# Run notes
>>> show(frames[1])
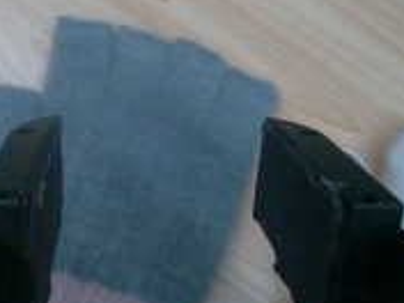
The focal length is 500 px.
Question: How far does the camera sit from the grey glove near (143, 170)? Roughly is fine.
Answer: 17 cm

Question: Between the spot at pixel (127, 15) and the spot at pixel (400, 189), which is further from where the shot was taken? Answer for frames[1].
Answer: The spot at pixel (127, 15)

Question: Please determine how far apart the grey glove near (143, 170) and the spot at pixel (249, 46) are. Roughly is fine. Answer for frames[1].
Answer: 8 cm

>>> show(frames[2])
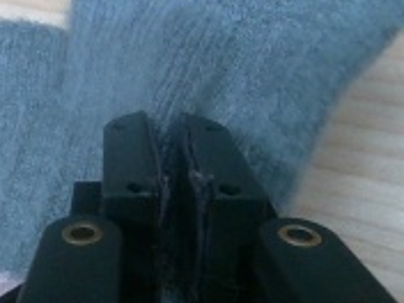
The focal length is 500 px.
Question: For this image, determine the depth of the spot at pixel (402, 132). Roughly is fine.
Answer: 13 cm

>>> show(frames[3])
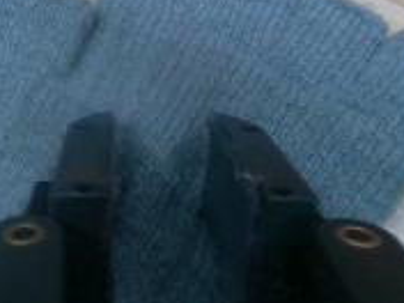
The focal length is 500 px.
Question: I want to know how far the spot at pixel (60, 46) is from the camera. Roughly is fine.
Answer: 10 cm

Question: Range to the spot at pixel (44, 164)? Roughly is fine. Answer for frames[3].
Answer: 9 cm

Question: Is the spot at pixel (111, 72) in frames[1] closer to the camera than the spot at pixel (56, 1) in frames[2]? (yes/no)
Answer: No

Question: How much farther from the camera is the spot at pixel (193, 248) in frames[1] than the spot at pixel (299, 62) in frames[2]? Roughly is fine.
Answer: 7 cm

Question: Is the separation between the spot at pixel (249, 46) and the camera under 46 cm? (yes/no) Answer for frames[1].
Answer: Yes

